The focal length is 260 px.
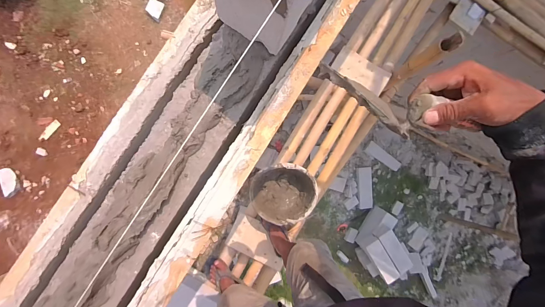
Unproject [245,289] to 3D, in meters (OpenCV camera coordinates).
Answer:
(-0.080, 0.411, 0.795)

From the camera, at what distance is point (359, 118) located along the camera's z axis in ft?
4.498

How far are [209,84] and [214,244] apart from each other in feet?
3.614

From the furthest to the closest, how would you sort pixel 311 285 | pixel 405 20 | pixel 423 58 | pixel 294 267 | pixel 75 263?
1. pixel 405 20
2. pixel 423 58
3. pixel 294 267
4. pixel 311 285
5. pixel 75 263

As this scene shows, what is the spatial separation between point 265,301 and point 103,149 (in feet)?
1.990

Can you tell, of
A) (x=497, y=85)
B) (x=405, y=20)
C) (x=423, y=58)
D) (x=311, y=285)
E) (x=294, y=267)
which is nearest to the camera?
(x=497, y=85)

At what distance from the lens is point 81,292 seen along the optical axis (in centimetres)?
34.7

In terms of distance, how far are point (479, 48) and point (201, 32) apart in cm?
223.3

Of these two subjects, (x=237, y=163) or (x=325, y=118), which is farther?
(x=325, y=118)

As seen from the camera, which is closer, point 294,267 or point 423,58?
point 294,267

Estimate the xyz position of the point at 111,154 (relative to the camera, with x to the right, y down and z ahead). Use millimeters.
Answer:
(-225, 1, 369)

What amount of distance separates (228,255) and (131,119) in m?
1.068

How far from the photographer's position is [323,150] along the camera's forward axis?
4.401ft

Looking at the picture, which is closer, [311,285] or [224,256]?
[311,285]

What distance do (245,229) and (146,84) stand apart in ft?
3.391

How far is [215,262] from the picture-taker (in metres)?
1.277

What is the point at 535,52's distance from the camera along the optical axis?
1.588 metres

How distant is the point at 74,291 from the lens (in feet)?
1.127

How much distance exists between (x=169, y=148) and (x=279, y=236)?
96.3 centimetres

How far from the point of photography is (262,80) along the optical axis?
385 mm

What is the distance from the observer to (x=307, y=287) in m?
0.670

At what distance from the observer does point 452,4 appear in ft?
4.816

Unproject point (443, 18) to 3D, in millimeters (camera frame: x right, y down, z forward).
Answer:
(982, -774, 1508)
